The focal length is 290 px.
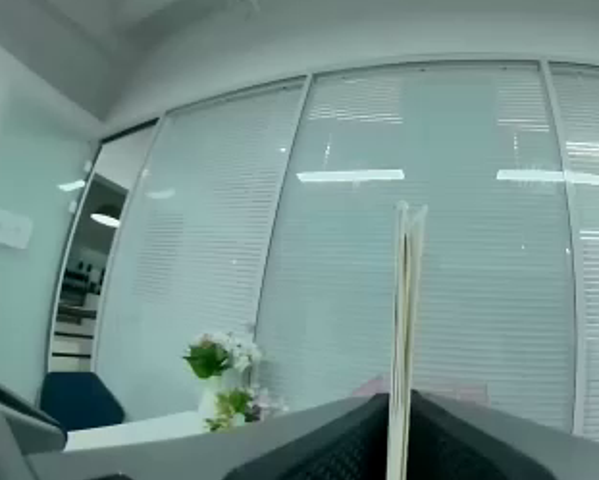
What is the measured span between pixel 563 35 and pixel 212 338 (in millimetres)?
2051

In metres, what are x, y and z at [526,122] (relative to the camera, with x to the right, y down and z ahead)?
(0.847, -0.480, 0.843)

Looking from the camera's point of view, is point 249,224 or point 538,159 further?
point 249,224

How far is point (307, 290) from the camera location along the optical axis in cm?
105.8

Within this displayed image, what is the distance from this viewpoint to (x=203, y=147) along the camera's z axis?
1.668m

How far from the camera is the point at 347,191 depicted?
1110 millimetres

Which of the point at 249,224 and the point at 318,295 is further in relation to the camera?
the point at 249,224

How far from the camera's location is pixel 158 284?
4.817 feet

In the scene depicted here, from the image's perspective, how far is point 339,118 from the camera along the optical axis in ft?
4.133

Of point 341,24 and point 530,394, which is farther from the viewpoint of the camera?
point 341,24

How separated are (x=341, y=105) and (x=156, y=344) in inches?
55.11

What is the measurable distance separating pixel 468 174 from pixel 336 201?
1.688ft

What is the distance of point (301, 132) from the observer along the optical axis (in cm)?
133.5

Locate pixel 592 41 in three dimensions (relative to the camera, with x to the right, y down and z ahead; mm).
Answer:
(1332, -1036, 770)

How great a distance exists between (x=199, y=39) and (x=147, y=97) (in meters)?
0.656

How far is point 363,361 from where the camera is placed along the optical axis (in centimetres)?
88.2

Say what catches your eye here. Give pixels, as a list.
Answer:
- notebook [405, 382]

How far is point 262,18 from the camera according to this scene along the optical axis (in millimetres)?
1988
